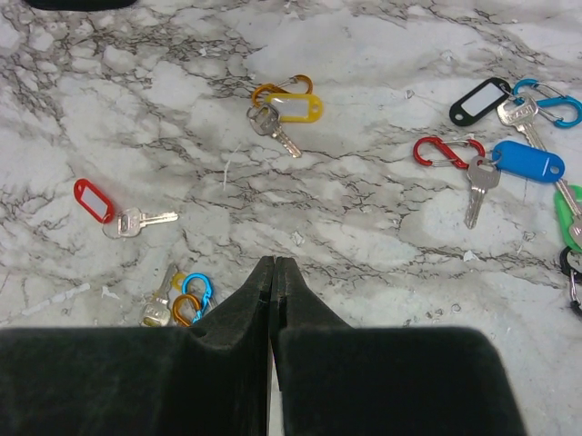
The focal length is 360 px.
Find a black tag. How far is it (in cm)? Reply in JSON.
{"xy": [494, 91], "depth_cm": 26.9}
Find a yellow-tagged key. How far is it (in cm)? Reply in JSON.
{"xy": [297, 108], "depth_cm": 29.1}
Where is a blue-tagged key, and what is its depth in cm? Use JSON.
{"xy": [520, 159], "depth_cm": 25.2}
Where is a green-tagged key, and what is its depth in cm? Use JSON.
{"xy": [562, 209], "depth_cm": 24.5}
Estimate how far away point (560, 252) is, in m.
0.242
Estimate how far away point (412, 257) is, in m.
0.256
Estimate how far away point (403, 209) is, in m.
0.264
